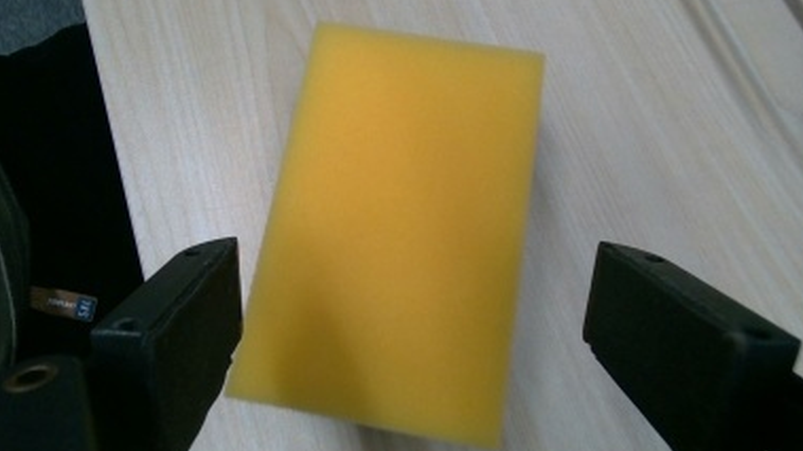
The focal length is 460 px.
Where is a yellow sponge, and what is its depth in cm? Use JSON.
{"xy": [401, 219], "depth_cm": 12.4}
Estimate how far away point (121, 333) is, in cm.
6.0
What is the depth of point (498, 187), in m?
0.126
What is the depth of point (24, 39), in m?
0.885
